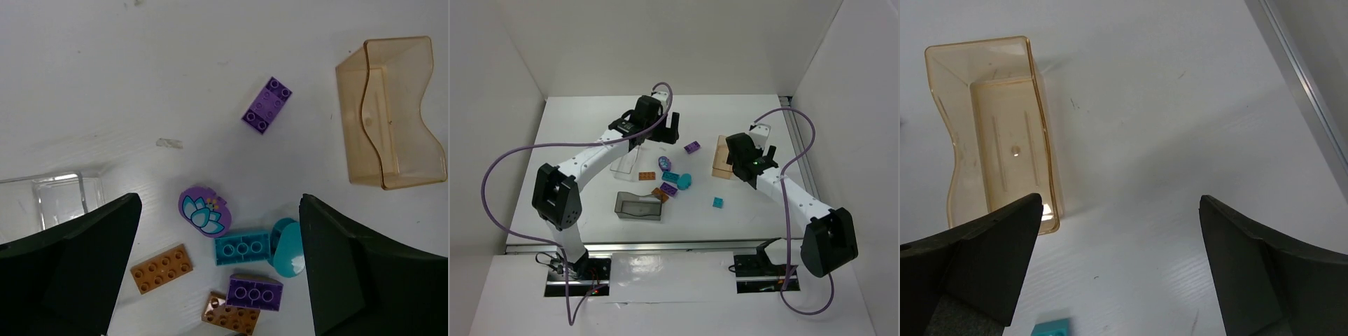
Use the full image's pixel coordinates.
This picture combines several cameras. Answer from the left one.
[request] Where along the depth axis is the spot at [21, 88], counting from the camera?
[reply] 11.7 inches
[request] What is the Euclidean distance between the purple brick seen at [266, 104] and the teal brick seen at [242, 247]?
[reply] 6.5 inches
[request] Estimate the camera's range to the spot at [84, 25].
[reply] 12.1 inches
[request] Please report the distance between the lens and the spot at [46, 15].
[reply] 11.9 inches
[request] Is the purple brick seen at [266, 104] less than 17 inches from the camera?
[reply] Yes
